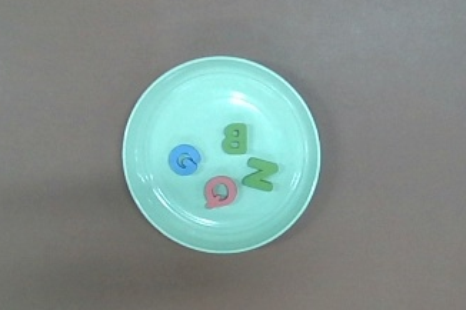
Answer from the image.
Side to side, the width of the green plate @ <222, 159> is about 19.7 cm.
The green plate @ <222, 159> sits 57.6 cm from the camera.
